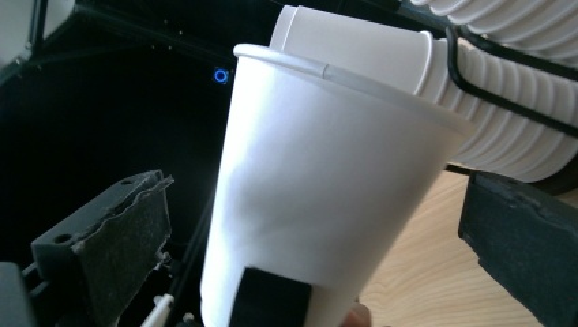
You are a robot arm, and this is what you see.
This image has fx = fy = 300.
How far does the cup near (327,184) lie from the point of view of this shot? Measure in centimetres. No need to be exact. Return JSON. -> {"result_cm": 7}
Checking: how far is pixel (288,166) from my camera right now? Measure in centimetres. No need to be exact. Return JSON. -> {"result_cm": 7}
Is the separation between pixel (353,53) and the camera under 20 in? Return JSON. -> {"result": true}
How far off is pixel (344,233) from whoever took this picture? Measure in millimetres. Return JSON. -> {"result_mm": 78}
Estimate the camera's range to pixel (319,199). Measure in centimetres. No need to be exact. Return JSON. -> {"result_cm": 7}
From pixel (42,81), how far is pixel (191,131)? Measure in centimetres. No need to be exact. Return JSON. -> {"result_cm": 67}
